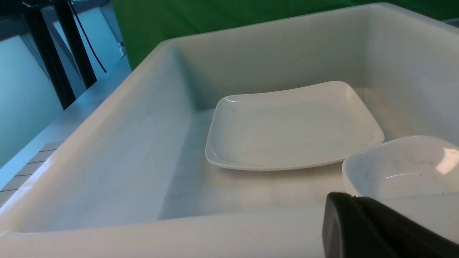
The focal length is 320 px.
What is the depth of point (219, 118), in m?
0.517
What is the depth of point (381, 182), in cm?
32.5
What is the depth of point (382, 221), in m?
0.094
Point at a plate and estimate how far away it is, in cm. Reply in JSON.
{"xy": [297, 128], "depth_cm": 47.4}
